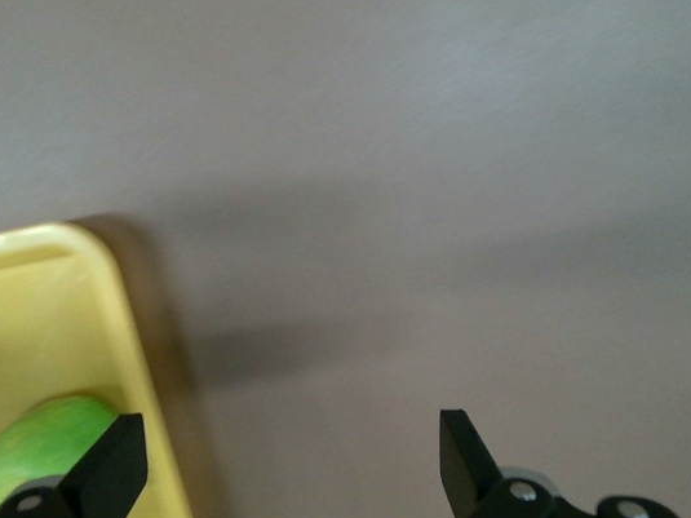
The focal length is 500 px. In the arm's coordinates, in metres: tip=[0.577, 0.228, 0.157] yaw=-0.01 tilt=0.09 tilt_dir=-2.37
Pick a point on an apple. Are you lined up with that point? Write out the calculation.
Apple: at (38, 460)
Where the gripper would land: (322, 286)
Offset right in the image ≈ -0.155 m
Offset up in the image ≈ -0.082 m
Image right, in the arm's axes = (cos(yaw), sin(yaw)) = (cos(-0.01), sin(-0.01)) = (1.000, -0.010)
Image up, in the arm's axes = (-sin(yaw), cos(yaw)) = (0.010, 1.000)
Move = offset right × image right + offset up × image up = -0.155 × (1.000, -0.010) + (-0.082) × (0.010, 1.000) = (-0.156, -0.080) m
New position = tip + move = (0.577, 0.228) + (-0.156, -0.080) = (0.421, 0.148) m
Length of the move = √((-0.156)² + (-0.080)²) = 0.175 m
Lined up (within 0.02 m)? 0.175 ≥ 0.02, so no
